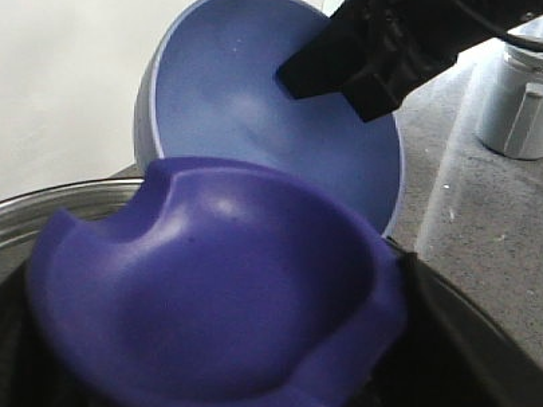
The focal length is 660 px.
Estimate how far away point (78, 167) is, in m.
0.581
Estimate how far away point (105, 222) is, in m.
0.116
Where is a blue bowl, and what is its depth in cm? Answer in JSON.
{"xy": [229, 306], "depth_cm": 10.5}
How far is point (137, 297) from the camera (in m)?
0.101
